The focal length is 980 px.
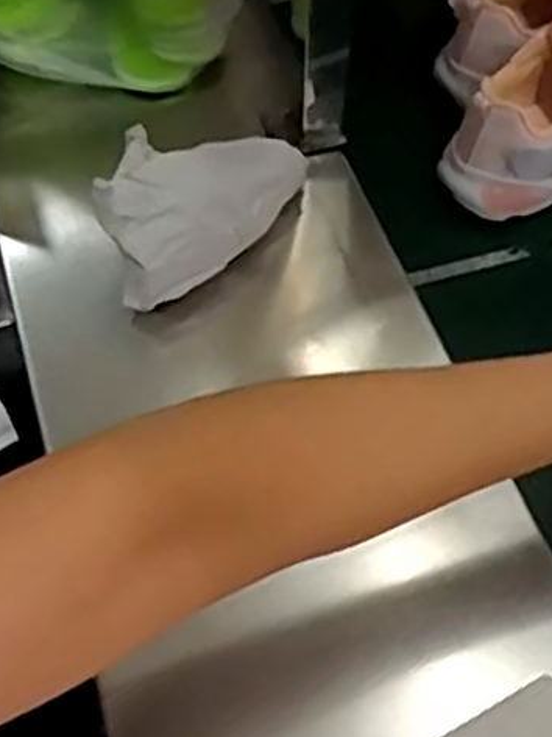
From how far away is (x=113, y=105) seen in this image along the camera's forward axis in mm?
726

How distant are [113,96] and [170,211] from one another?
0.22m

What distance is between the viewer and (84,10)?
69.0 centimetres

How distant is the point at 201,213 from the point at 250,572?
25.9 centimetres

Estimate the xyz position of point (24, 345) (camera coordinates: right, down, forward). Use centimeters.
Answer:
(-16.9, -1.7, 66.6)

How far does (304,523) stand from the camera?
1.186ft

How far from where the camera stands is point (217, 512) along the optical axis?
339 mm

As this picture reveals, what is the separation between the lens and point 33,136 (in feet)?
2.53

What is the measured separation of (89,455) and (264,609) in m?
0.29

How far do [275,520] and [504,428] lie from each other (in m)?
0.10

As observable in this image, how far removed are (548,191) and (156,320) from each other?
28.8cm

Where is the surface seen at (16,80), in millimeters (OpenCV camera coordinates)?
(-194, -217, 729)

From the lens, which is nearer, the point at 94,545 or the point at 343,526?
the point at 94,545

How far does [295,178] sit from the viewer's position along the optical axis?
63.2 centimetres

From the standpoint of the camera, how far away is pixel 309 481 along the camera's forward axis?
0.35 m

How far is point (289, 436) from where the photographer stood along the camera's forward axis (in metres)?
0.35

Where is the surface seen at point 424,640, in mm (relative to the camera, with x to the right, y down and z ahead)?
(91, 164, 603)

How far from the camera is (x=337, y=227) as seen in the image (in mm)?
761

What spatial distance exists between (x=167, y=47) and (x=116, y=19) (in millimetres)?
41
